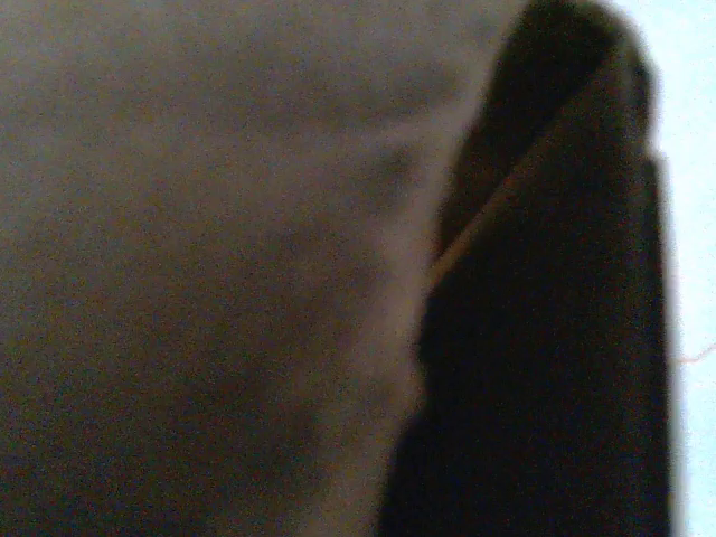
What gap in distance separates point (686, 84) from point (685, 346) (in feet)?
0.383

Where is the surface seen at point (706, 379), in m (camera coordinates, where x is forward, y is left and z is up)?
(0.186, -0.150, -0.048)

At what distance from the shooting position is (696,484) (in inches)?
7.24

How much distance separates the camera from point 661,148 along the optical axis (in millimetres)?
194

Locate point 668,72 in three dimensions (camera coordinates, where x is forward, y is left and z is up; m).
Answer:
(0.196, -0.141, 0.089)

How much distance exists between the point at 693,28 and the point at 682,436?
0.181 m

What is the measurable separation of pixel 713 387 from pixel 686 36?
15.6 cm

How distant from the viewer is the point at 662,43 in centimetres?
19.8

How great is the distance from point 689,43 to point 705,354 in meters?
0.139

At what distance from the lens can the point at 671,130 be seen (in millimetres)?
195

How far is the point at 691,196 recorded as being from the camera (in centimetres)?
19.2

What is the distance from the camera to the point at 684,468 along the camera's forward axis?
0.185 m

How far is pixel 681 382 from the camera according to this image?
18.7cm

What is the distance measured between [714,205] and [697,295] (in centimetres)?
4.1

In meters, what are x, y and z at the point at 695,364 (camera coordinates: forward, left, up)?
(0.187, -0.146, -0.041)

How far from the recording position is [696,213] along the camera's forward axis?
0.628 feet

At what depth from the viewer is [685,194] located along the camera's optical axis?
192 mm
